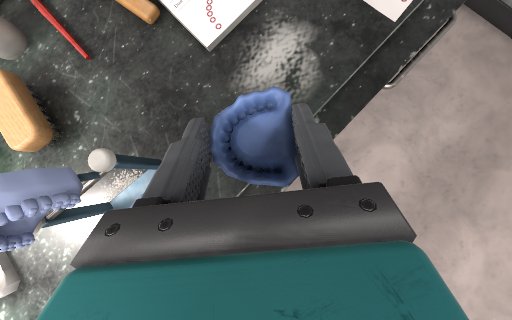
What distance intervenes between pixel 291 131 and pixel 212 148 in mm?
58

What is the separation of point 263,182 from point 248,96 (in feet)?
0.21

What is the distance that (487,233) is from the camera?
87.1 centimetres

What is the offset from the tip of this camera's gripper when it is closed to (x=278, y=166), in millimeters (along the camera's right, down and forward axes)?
(21, 28, 4)

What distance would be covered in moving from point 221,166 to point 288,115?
6.0 cm

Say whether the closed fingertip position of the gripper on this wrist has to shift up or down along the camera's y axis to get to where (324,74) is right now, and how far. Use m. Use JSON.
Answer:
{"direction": "up", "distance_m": 0.066}

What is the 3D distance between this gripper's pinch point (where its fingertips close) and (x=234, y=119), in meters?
0.02

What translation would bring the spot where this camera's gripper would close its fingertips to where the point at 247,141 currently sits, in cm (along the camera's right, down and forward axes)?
(-0.2, 1.0, -0.5)

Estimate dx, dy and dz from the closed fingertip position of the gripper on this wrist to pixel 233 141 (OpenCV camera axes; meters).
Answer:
(-0.012, 0.010, -0.001)

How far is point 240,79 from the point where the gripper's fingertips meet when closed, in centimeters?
9.8

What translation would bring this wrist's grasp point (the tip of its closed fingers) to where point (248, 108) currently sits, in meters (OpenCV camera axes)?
(-0.002, -0.016, 0.007)

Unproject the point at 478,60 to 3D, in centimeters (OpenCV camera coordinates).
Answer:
(98.0, -43.8, 91.7)

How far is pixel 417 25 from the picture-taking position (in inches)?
8.49

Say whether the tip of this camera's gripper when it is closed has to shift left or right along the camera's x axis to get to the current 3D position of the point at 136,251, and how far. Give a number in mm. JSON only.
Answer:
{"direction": "left", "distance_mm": 30}

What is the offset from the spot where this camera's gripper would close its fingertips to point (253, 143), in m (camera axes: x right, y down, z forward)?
(0.002, 0.012, -0.005)

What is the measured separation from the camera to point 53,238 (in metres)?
0.23

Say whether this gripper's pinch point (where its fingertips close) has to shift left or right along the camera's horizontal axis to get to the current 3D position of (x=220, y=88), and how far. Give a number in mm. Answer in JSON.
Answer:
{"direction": "left", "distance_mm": 34}

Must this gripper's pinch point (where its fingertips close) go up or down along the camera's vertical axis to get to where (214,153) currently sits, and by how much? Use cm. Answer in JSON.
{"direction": "down", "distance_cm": 1.9}

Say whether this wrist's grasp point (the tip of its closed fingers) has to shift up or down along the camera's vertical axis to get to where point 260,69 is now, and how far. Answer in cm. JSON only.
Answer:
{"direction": "up", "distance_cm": 7.4}

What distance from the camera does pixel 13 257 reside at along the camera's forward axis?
237 millimetres
